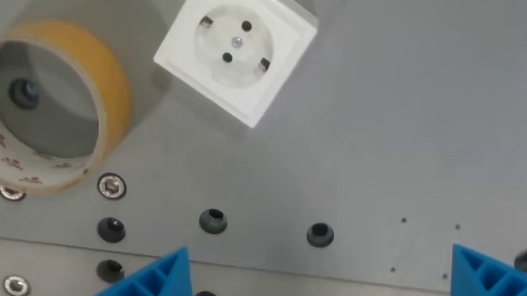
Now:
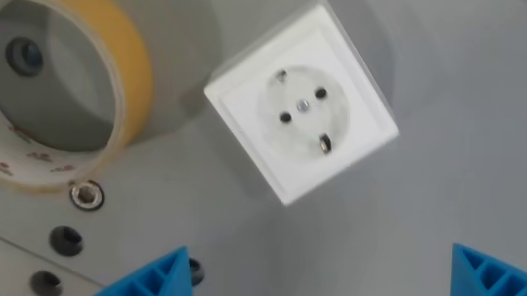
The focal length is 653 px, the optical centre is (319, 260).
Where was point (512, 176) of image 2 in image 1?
[444, 34]
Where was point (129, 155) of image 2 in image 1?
[130, 141]
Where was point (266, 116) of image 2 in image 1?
[210, 61]
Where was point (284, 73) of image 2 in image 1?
[210, 20]
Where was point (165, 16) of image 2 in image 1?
[111, 17]
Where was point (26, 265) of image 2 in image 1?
[89, 260]
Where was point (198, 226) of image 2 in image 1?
[206, 179]
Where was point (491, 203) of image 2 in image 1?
[436, 65]
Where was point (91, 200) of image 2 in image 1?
[117, 189]
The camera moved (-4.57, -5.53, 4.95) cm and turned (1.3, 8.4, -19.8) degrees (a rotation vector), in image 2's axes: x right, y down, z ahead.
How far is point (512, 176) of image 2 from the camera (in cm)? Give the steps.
Match in image 1: (444, 34)
Lens distortion: small
With the camera's turn undone = (444, 34) rotated by (-1.3, -8.4, 19.8) degrees = (412, 93)
Parallax in x = 412 − 512 = -100 px
Pixels from centre = 412 − 319 = 93 px
Depth = (focal length × move right − pixels from centre × move ahead) / parallax = (653 × (-4.57) − 93 × 4.95) / (-100) = (-2984.21 − 460.35) / (-100) = -3444.56 / (-100) = 34.4 cm
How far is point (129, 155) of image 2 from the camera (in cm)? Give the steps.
Match in image 1: (130, 141)
Lens distortion: small
With the camera's turn undone = (130, 141) rotated by (-1.3, -8.4, 19.8) degrees = (77, 74)
Parallax in y = 74 − 155 = -81 px
Pixels from centre = 74 − 260 = -186 px
Depth = (focal length × move down − pixels from centre × move ahead) / parallax = (653 × (-5.53) − (-186) × 4.95) / (-81) = (-3611.09 − (-920.7)) / (-81) = -2690.39 / (-81) = 33.2 cm
